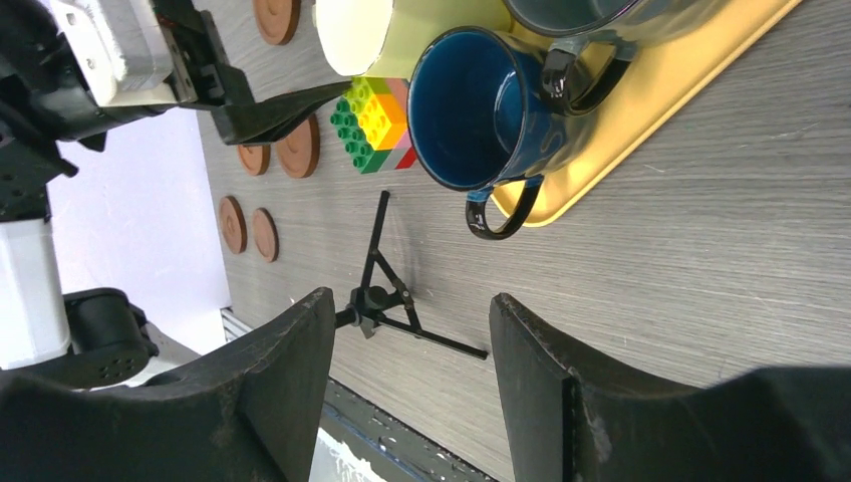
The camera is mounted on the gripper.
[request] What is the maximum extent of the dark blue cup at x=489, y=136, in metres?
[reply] 0.122 metres
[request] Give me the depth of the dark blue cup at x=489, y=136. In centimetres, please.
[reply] 30.2 centimetres
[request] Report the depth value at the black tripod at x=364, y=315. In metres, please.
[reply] 0.404 metres
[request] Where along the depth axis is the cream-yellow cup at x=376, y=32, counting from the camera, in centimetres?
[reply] 23.7 centimetres
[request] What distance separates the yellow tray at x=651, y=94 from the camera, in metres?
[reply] 0.243 metres
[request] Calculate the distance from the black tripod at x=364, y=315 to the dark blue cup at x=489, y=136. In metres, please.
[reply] 0.201 metres
